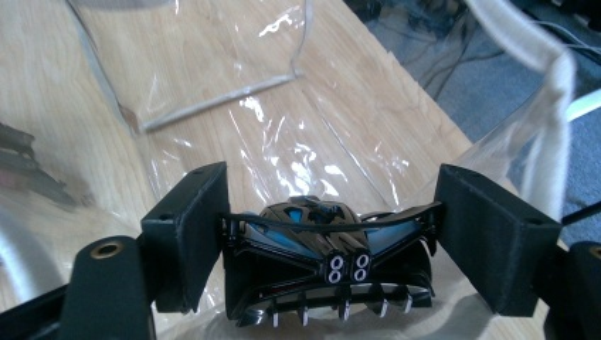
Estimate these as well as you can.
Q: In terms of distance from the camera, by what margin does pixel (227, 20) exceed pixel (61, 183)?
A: Around 13.9 cm
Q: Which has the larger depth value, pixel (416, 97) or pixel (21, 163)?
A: Pixel (416, 97)
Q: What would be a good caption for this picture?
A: A gripper holds a shiny black object marked with two 8s above clear plastic.
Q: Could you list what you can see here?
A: A glossy black object with prongs, black gripper fingers, clear plastic with pale edging, a light wood-look surface, blue-grey carpet and some cables.
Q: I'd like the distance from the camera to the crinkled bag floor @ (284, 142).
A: Around 33.3 cm
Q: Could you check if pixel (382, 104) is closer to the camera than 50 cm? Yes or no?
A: Yes
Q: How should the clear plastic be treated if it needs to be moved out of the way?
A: Lift it gently by an edge so it doesn't tear or snag on the gripper.
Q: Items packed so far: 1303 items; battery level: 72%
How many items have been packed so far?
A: 1303 items
